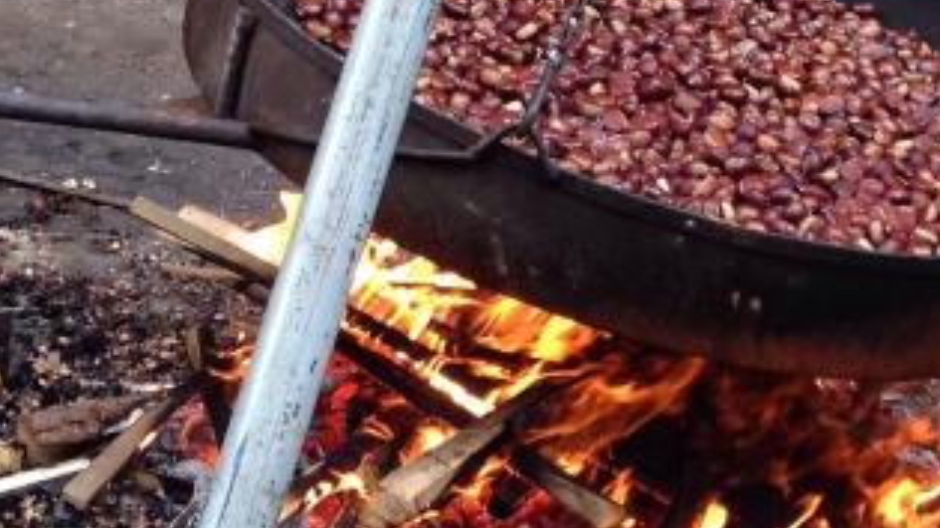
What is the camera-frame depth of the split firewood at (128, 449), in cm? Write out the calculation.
Edges: (67, 504), (197, 374)
Physical size parallel to the image plane: about 27.3 cm
Apparent size = sqrt((197 - 67)^2 + (504 - 374)^2) = 184 px
Focal length: about 1820 px
Depth = focal length * physical size / apparent size = 1820 * 27.3 / 184 = 270.0 cm
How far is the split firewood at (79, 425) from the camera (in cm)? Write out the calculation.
Edges: (15, 442), (145, 403)
Physical size parallel to the image plane: about 20.6 cm
Apparent size = sqrt((145 - 15)^2 + (442 - 403)^2) = 136 px
Depth = focal length * physical size / apparent size = 1820 * 20.6 / 136 = 275.7 cm
